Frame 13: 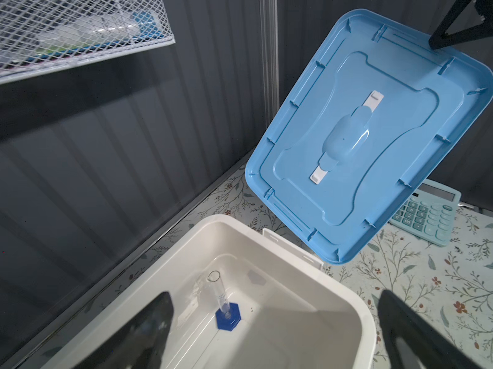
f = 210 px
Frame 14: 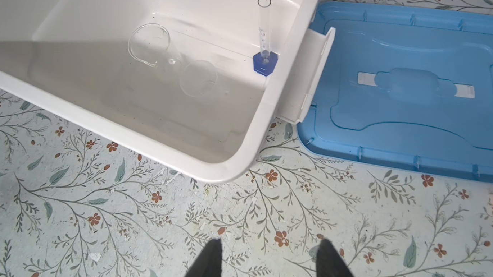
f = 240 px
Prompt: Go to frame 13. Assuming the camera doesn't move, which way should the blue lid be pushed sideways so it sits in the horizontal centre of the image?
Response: left

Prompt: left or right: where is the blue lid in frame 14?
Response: right

